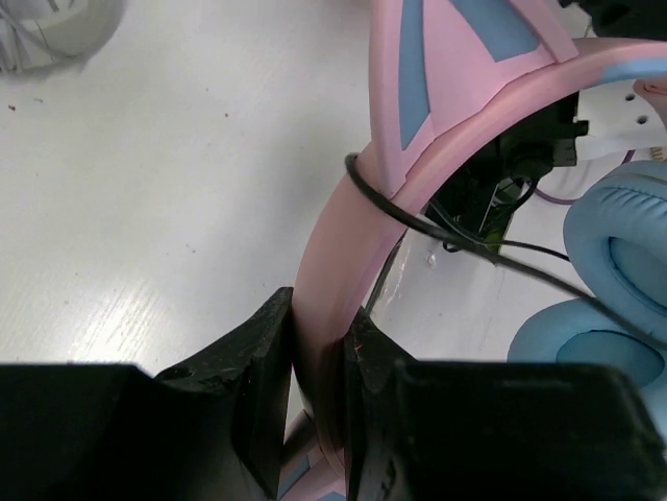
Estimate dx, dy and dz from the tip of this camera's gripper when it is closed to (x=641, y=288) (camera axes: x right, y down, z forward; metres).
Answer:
(0.135, -0.002, 0.020)

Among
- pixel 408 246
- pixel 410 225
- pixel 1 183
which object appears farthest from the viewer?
pixel 408 246

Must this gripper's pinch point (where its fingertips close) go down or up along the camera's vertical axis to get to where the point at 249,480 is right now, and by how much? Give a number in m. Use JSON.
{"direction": "down", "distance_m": 0.018}

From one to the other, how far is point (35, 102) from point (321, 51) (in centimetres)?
27.7

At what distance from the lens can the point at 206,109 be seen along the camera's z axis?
398 mm

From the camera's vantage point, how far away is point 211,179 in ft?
1.291

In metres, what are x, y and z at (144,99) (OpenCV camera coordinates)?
(-0.176, -0.143, 0.378)

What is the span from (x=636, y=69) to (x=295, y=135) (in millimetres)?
366

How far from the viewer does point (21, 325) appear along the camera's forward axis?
33.0 cm

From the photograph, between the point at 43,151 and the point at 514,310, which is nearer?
the point at 43,151

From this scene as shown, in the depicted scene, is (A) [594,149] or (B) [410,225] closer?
(B) [410,225]

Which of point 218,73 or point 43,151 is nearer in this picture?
point 43,151

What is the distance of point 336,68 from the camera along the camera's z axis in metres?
0.452

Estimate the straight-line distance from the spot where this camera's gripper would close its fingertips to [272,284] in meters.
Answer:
0.264

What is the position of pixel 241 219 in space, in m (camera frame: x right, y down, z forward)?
(-0.090, -0.034, 0.401)

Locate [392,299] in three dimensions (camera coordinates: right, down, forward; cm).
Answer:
(6.4, 4.9, 44.8)

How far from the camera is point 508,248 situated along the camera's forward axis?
20.35 inches

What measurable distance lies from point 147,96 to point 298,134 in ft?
0.484

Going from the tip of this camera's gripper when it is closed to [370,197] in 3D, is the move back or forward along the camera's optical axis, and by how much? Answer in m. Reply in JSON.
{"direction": "back", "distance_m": 0.060}

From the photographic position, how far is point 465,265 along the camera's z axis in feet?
1.597

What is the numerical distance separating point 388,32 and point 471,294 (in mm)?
451

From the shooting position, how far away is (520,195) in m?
0.487

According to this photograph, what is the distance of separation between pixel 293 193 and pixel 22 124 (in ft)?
0.787

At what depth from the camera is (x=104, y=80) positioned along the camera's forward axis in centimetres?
36.7

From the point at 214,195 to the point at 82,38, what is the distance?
16.3 cm

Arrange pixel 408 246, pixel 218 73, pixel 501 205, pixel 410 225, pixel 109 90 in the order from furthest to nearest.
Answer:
1. pixel 501 205
2. pixel 408 246
3. pixel 218 73
4. pixel 109 90
5. pixel 410 225

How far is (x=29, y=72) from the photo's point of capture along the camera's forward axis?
34.6cm
